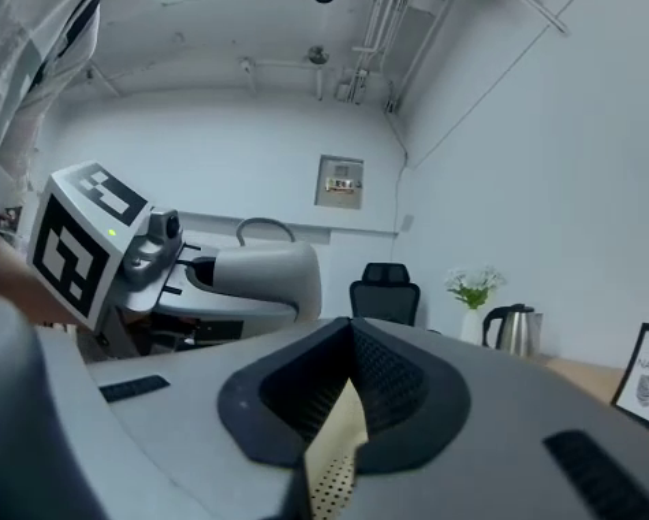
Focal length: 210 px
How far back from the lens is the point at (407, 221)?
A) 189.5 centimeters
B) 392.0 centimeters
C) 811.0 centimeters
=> A)
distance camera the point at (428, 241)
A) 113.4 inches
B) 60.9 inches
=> B)
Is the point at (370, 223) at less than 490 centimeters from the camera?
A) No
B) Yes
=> B)
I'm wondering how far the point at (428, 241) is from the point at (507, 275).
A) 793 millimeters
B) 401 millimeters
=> A)
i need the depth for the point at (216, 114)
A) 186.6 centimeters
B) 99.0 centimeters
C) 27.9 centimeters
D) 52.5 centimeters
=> A)
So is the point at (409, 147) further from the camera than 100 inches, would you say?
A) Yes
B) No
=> B)
